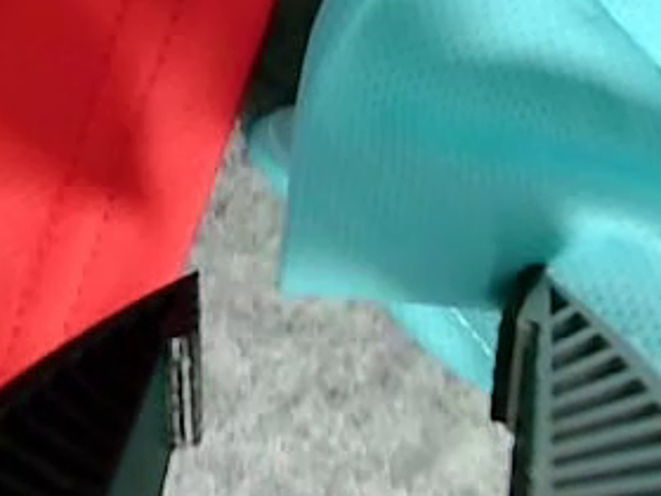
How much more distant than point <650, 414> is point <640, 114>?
0.036 m
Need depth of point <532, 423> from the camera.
0.104 m
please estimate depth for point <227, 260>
0.141 m
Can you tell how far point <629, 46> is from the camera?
0.140 m
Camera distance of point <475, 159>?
0.134 m
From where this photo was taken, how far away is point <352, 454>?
0.153 m
